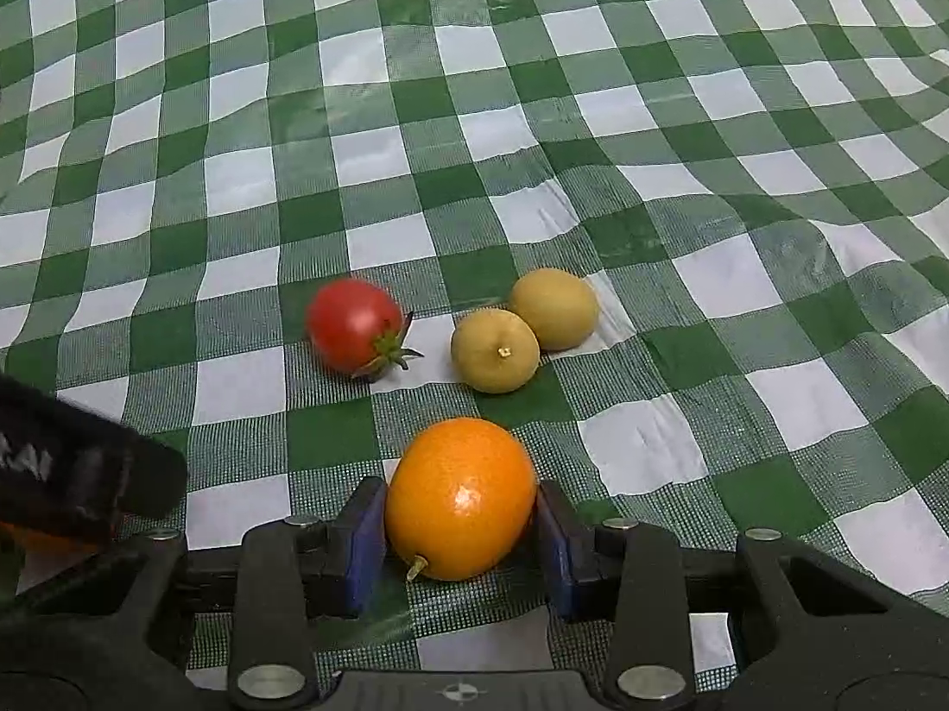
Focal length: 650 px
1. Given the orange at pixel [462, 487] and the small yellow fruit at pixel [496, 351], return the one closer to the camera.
Going with the orange.
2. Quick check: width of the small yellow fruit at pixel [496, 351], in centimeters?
Just about 2.7 centimeters.
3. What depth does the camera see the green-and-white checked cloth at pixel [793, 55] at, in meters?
Maybe 0.301 meters.
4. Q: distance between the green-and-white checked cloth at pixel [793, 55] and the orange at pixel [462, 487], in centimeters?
They're about 31.5 centimeters apart.
